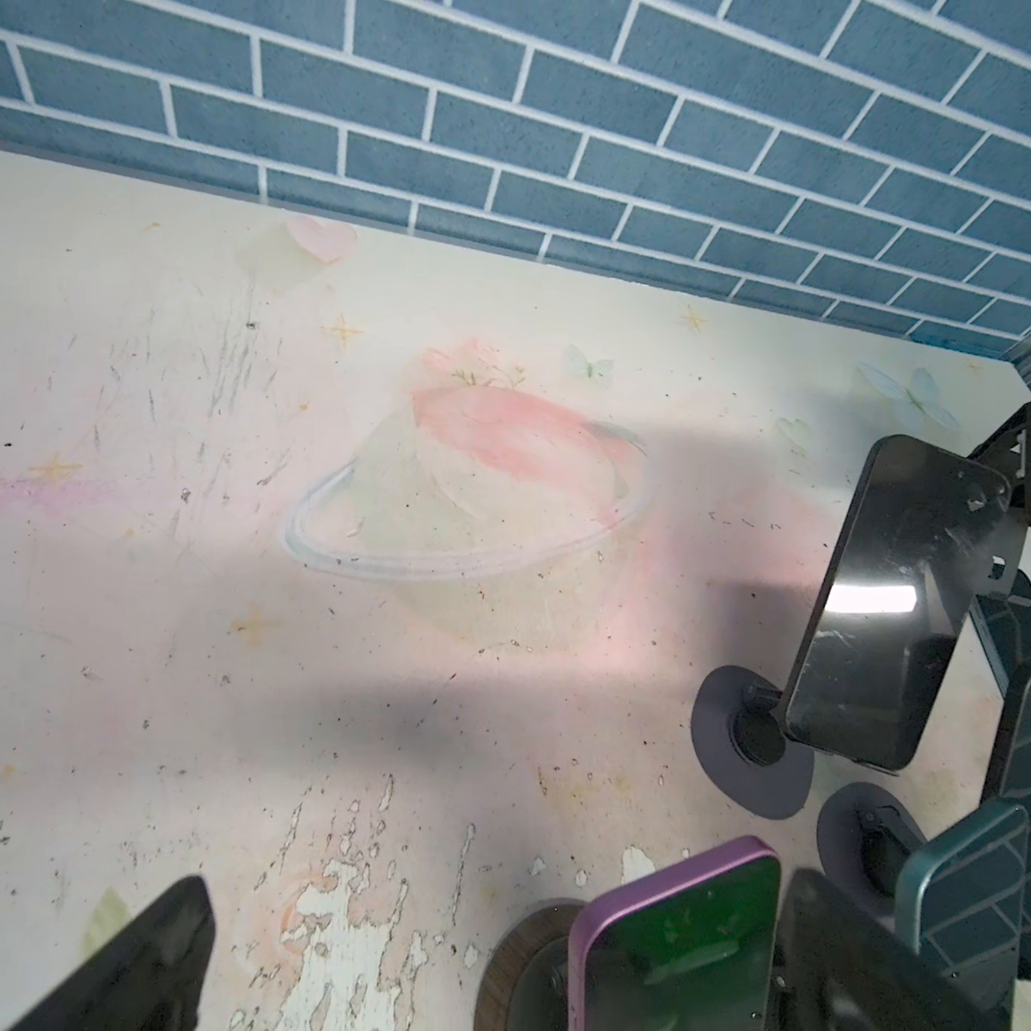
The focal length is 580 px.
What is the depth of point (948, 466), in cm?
27.8
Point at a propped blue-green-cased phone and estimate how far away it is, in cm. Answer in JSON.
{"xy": [967, 892], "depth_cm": 20.1}
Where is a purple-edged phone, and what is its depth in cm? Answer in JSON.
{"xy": [673, 937], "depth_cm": 16.4}
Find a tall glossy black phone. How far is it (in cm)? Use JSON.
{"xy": [887, 607], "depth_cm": 28.2}
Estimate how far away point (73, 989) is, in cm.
7.0
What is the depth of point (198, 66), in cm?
41.1
